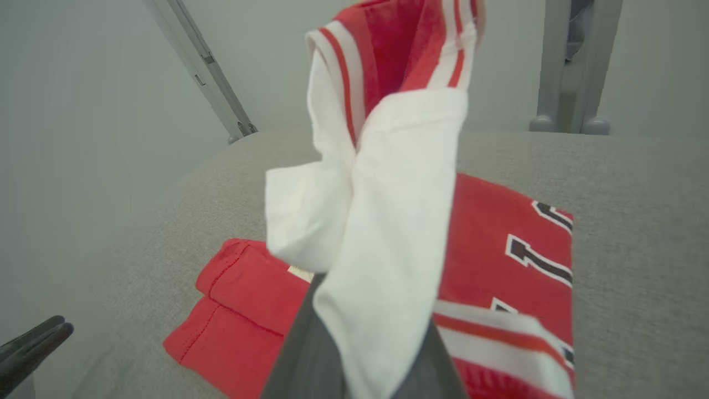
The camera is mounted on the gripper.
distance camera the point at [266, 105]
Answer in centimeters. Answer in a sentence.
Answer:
The depth is 94.5 cm.
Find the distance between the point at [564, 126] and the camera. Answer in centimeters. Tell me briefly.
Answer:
Looks like 50.4 cm.
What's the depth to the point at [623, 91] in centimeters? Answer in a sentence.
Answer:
The depth is 41.9 cm.
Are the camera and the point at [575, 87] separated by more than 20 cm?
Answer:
Yes.
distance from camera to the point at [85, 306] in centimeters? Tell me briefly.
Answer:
Depth: 29.4 cm.
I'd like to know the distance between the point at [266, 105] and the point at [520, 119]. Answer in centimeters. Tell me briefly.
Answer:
Close to 77.6 cm.
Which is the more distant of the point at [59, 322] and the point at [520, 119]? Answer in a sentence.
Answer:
My answer is the point at [520, 119].
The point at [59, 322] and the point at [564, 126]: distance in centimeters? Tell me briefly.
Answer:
Roughly 74.6 cm.
